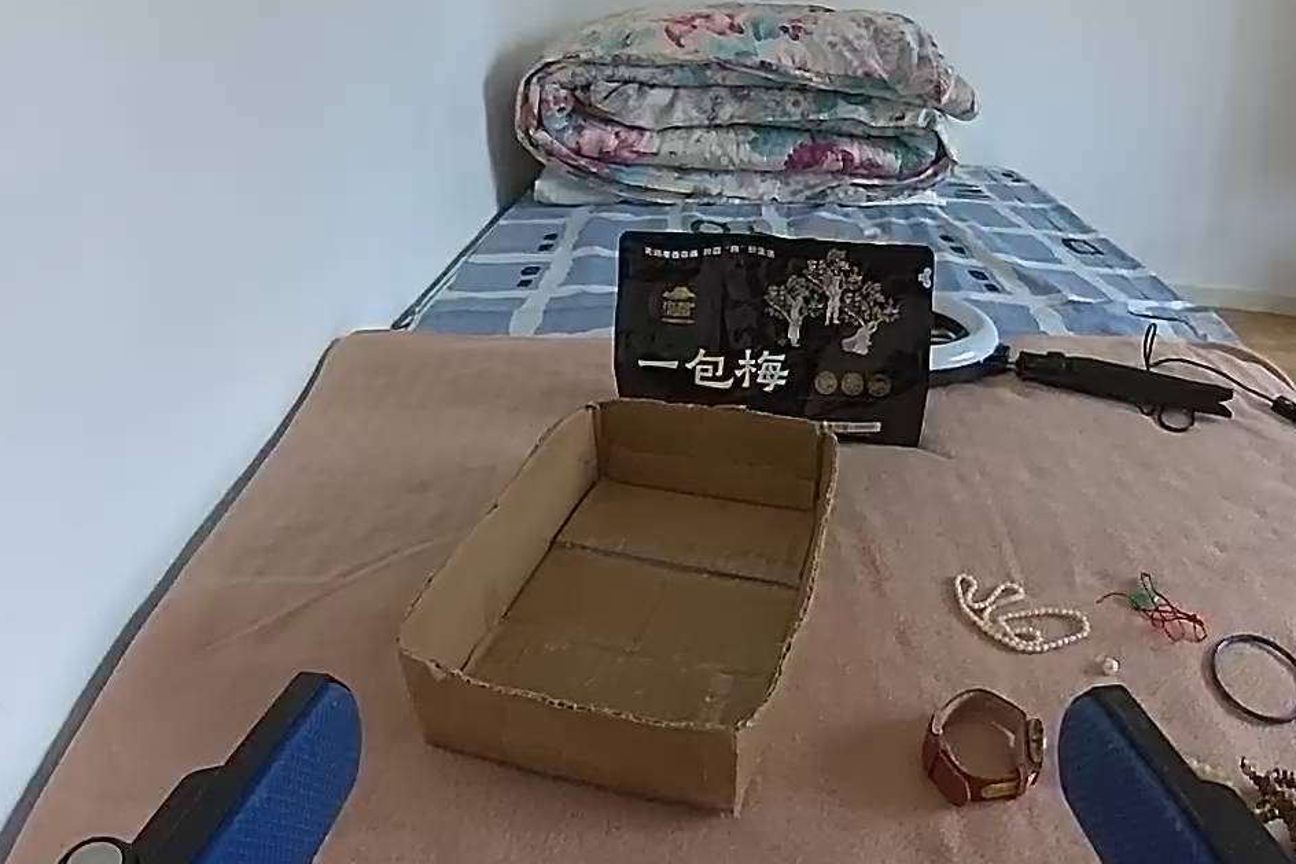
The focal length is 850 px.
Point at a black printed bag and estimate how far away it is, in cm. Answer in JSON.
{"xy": [774, 356], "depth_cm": 62.5}
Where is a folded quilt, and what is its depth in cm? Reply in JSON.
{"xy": [740, 109], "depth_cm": 128.4}
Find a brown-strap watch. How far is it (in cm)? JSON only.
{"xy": [983, 747], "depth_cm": 37.6}
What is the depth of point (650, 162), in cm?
130.4
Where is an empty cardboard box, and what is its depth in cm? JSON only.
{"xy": [623, 603], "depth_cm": 47.2}
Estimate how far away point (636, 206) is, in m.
1.313
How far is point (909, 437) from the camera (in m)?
0.628
